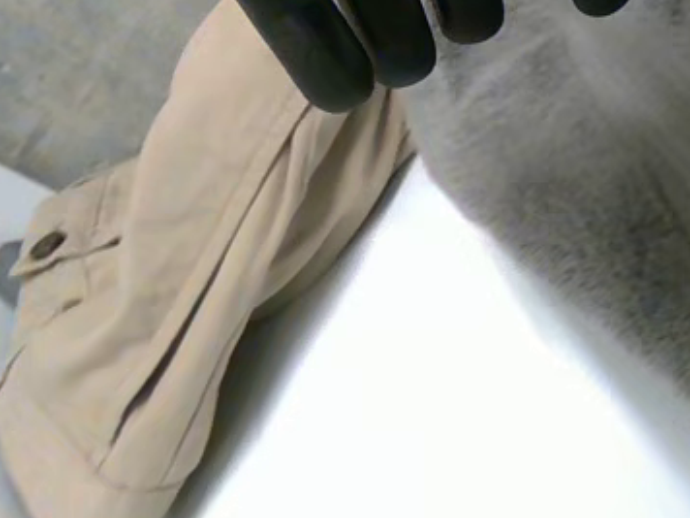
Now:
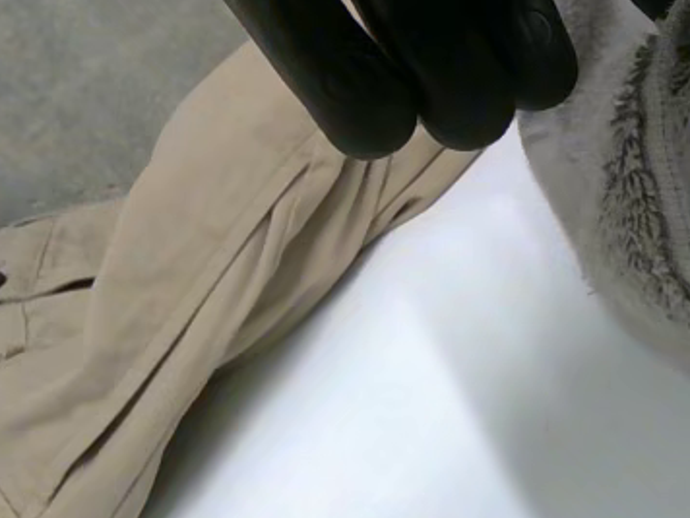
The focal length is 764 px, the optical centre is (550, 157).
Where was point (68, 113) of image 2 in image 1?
[113, 72]
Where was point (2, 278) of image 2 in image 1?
[62, 236]
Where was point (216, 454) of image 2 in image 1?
[272, 388]
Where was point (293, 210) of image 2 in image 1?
[314, 135]
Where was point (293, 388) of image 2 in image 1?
[339, 317]
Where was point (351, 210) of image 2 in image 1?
[376, 131]
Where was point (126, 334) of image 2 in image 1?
[162, 276]
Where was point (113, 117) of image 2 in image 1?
[157, 71]
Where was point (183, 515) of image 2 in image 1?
[247, 448]
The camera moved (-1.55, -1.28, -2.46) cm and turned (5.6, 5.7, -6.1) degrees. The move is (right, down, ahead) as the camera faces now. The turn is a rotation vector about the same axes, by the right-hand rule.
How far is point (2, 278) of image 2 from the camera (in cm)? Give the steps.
Match in image 1: (62, 236)
Lens distortion: small
Corrected for the turn = (62, 236) rotated by (-5.6, -5.7, 6.1) degrees = (-70, 260)
Shift in x = -70 - 2 = -72 px
Pixels from centre = -70 - 550 = -620 px
Depth = (focal length × move right - pixels from centre × move ahead) / shift = (764 × (-1.55) - (-620) × (-2.46)) / (-72) = (-1184.2 - 1525.2) / (-72) = -2709.4 / (-72) = 37.6 cm
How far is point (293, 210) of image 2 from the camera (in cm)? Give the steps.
Match in image 1: (314, 135)
Lens distortion: small
Corrected for the turn = (314, 135) rotated by (-5.6, -5.7, 6.1) degrees = (228, 180)
Shift in x = 228 - 293 = -65 px
Pixels from centre = 228 - 550 = -322 px
Depth = (focal length × move right - pixels from centre × move ahead) / shift = (764 × (-1.55) - (-322) × (-2.46)) / (-65) = (-1184.2 - 792.12) / (-65) = -1976.32 / (-65) = 30.4 cm
